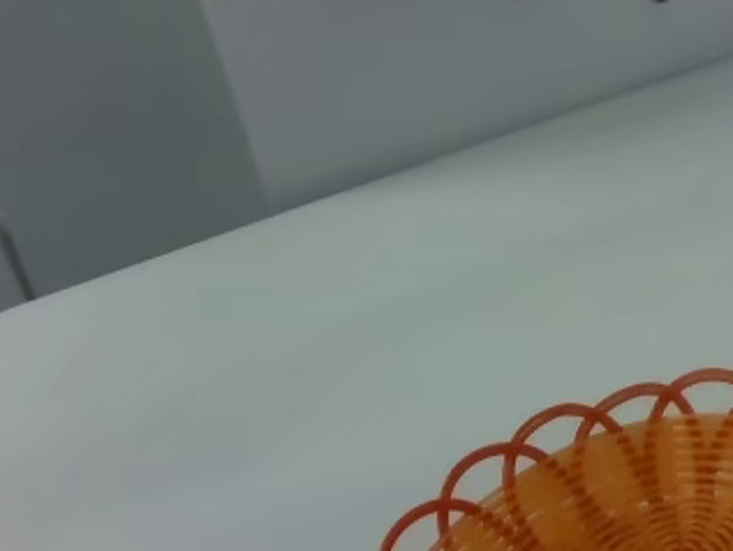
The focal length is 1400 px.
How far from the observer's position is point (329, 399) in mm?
630

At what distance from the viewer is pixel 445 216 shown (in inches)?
31.69

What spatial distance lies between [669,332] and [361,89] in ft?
1.172

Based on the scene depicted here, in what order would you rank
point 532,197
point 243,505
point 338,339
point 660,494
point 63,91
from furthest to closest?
1. point 63,91
2. point 532,197
3. point 338,339
4. point 243,505
5. point 660,494

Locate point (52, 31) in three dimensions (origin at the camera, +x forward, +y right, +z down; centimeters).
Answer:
(105.2, -23.1, -17.9)

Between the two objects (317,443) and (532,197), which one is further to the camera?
(532,197)

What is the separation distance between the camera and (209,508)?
571mm

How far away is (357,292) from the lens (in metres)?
0.736

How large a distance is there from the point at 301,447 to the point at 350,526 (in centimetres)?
7.6

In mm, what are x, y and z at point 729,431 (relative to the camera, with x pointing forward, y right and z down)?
(463, 121, 52)

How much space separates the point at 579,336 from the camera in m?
0.614

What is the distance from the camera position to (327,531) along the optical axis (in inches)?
20.77

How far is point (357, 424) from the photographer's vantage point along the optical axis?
599 mm

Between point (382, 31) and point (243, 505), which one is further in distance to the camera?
point (382, 31)

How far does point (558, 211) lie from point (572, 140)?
0.117 meters

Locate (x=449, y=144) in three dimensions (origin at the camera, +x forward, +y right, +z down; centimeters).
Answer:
(91.2, 5.4, -8.5)

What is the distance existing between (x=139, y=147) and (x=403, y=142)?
0.270m

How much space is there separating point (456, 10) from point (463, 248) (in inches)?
7.96

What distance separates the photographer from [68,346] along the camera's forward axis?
0.787 metres

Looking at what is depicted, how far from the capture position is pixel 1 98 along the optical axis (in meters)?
1.065

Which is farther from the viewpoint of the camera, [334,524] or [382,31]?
[382,31]

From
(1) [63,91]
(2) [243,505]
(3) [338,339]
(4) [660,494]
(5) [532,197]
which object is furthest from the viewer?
(1) [63,91]

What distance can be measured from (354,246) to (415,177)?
0.102 metres
